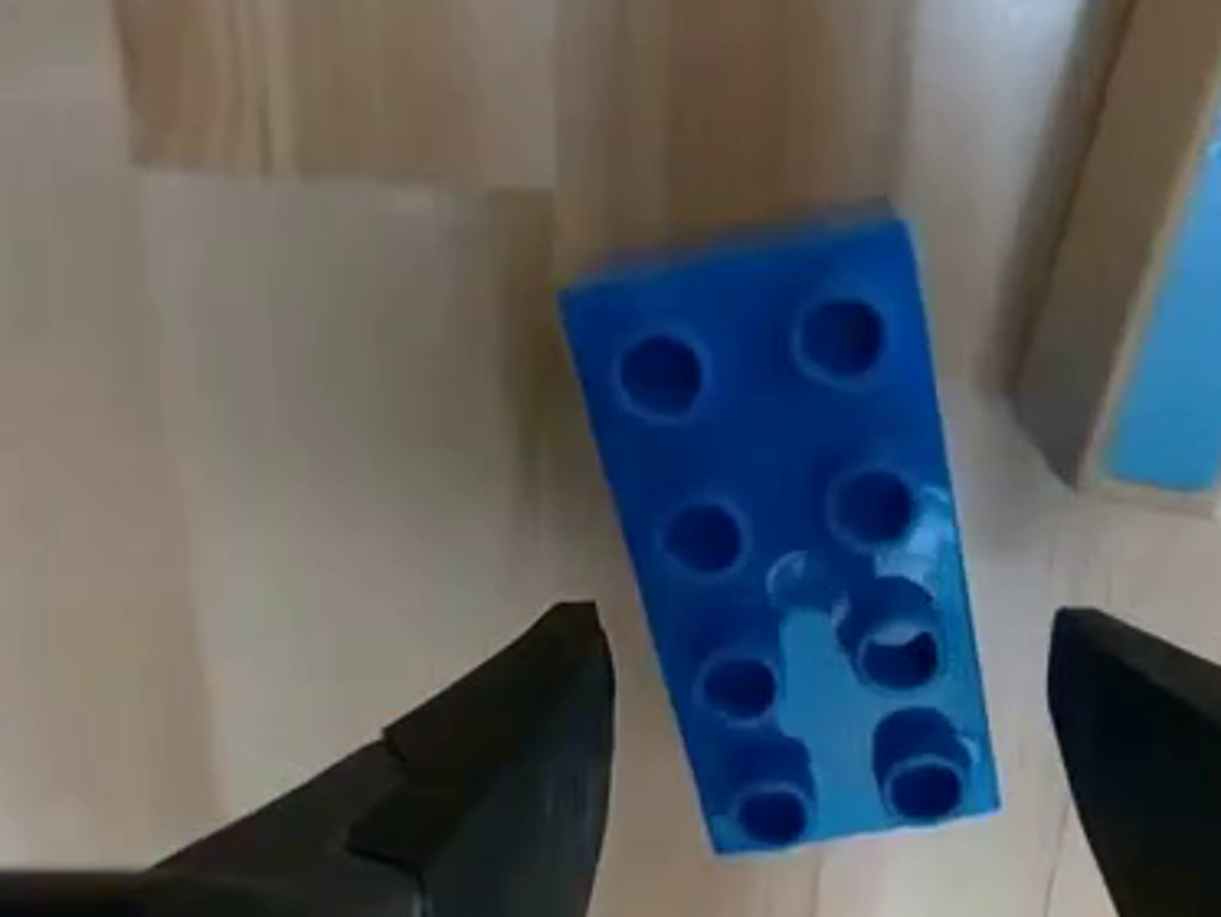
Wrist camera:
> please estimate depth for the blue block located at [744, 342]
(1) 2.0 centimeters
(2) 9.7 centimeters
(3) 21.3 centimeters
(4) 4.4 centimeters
2
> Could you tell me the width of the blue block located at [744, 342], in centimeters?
3.1 centimeters.
